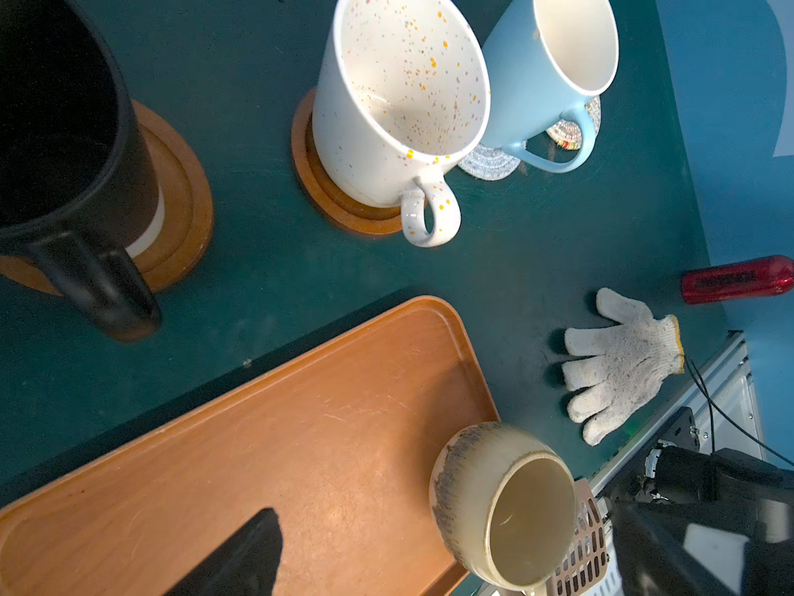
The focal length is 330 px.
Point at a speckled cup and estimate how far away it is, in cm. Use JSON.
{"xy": [519, 541], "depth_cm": 26.0}
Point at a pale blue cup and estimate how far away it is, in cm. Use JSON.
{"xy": [539, 65], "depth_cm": 21.5}
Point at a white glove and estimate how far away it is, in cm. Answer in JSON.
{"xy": [635, 350], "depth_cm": 41.3}
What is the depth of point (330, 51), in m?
0.158
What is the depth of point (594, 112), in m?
0.383
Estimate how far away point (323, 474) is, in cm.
24.2
